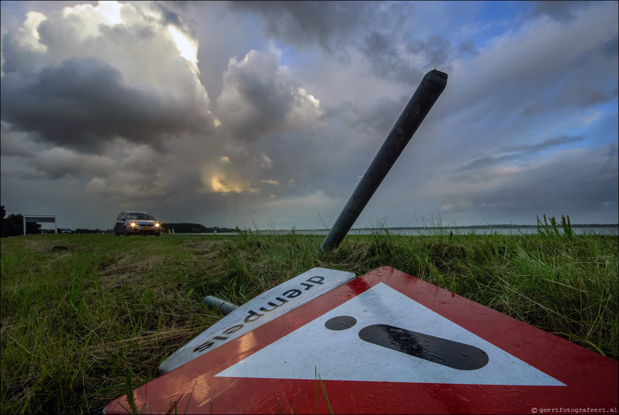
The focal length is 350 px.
Input: Tell me the distance between the camera and the dark metal pole at (388, 154). (Unit: metres)
Output: 1.79 metres.
Input: What's the range from the camera to the spot at (146, 306), in metres?
Output: 1.99 metres.
Input: please estimate depth for the spot at (421, 103)
(Unit: metres)
Output: 1.63 metres.
